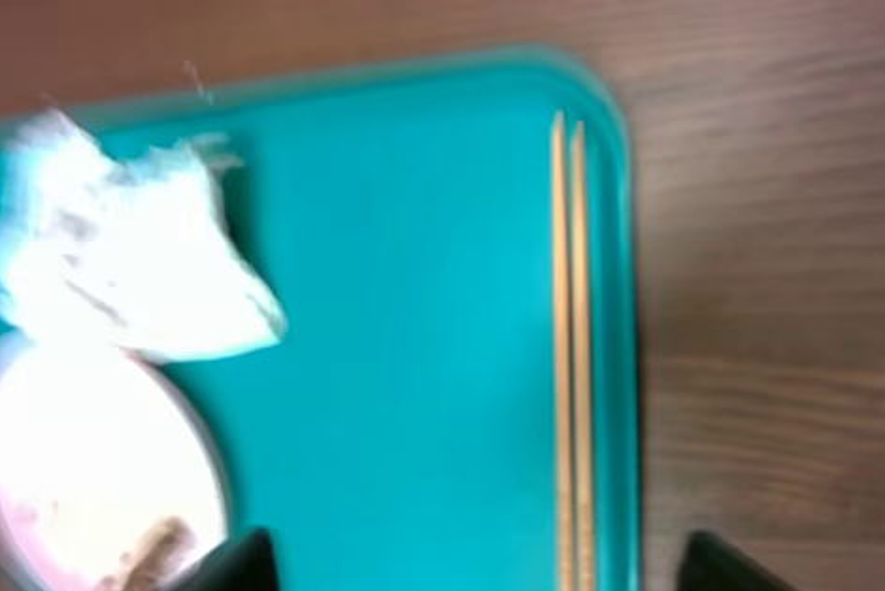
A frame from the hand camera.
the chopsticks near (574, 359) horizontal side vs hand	right
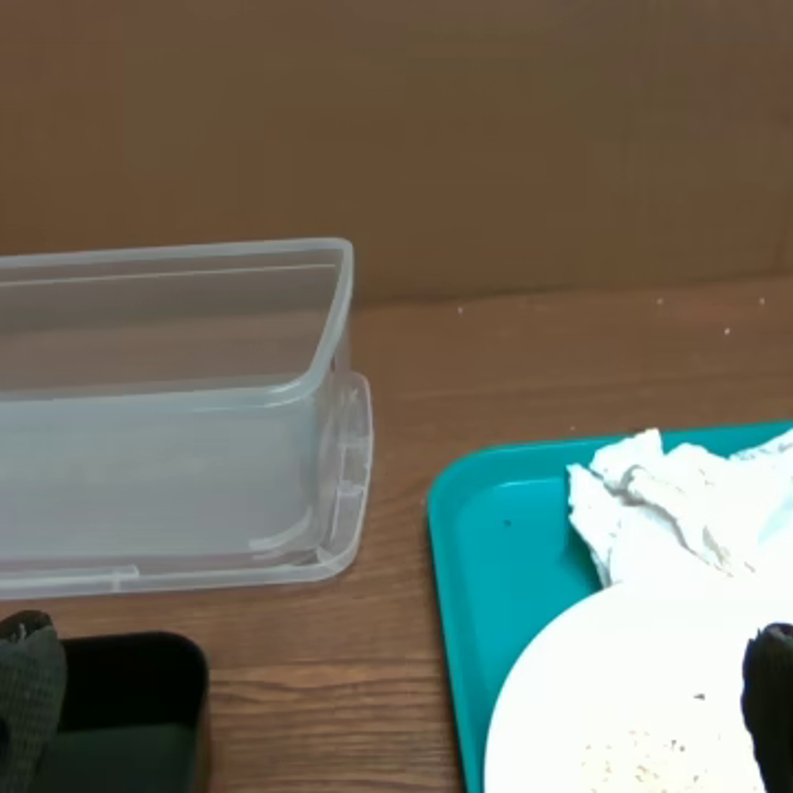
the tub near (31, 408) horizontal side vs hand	left
